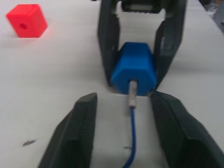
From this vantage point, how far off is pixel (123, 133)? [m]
~0.089 m.

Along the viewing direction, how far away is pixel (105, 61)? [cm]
~9.6 cm.

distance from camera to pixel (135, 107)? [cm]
~10.0 cm.

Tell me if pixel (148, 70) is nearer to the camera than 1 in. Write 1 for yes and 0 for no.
0

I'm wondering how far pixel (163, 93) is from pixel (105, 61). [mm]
~44 mm.

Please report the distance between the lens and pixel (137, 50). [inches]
~3.9 in.

